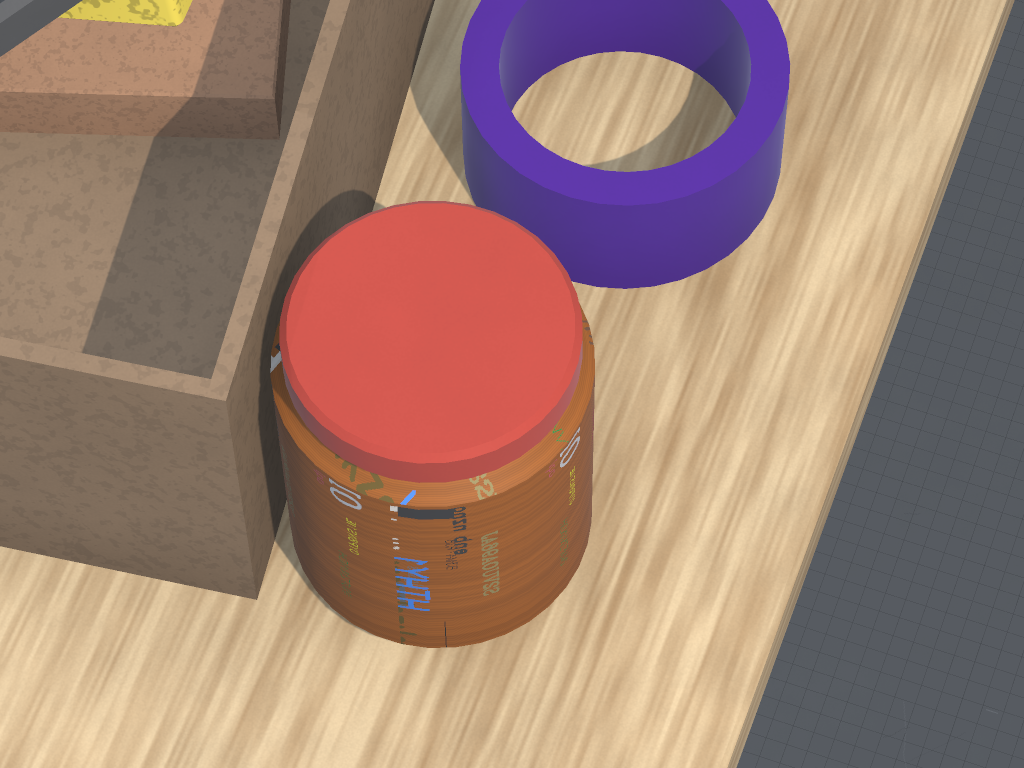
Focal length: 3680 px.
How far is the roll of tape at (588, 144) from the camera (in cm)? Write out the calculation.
Actual size ≈ 9.7 cm
Edge pixels: (463, 144), (782, 144)
Size in pixels = 782 − 463 = 319 px
Depth = focal length × actual size / size in pixels = 3680 × 9.7 / 319 = 111.9 cm
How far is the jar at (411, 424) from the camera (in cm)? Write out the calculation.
Actual size ≈ 8.7 cm
Edge pixels: (277, 424), (593, 424)
Size in pixels = 593 − 277 = 316 px
Depth = focal length × actual size / size in pixels = 3680 × 8.7 / 316 = 101.3 cm
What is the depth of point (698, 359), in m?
1.114
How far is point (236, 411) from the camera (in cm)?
98.8
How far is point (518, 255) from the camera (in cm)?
99.8
